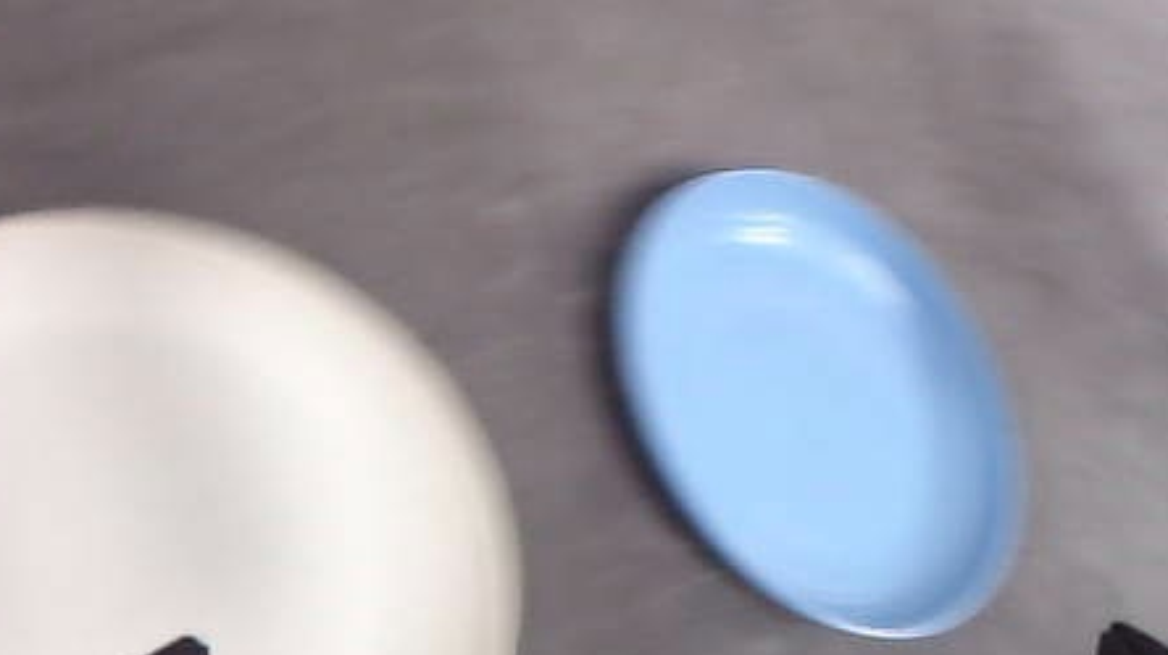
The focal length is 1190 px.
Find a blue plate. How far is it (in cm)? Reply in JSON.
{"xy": [816, 398], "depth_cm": 50.0}
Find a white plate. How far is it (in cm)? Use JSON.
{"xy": [111, 561], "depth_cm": 32.5}
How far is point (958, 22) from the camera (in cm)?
69.5
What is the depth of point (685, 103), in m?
0.532
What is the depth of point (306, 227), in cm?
40.0
